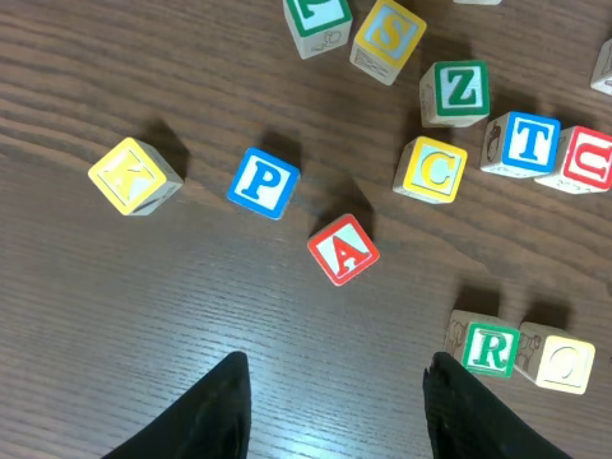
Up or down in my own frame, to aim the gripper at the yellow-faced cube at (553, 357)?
Down.

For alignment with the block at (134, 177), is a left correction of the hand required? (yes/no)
Yes.

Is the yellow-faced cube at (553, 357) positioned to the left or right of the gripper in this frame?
Right.

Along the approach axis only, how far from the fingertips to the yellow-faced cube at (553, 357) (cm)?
Approximately 10.6 cm.

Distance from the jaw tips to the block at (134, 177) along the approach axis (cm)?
Approximately 13.3 cm.

